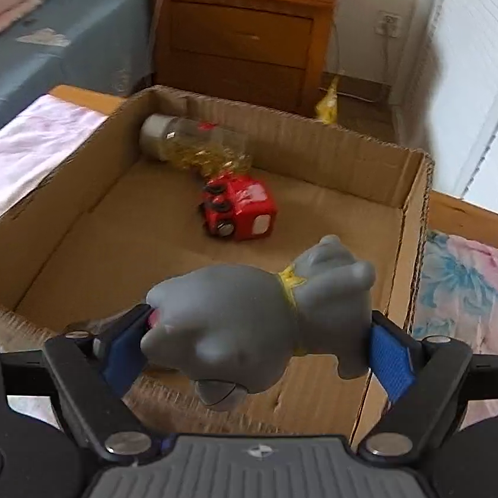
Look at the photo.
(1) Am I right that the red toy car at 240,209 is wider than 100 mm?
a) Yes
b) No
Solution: b
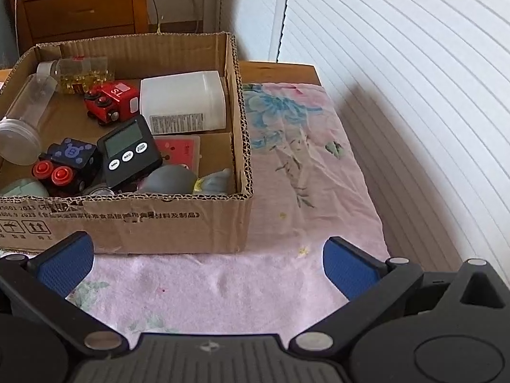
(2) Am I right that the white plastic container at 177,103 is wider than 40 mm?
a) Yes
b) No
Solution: a
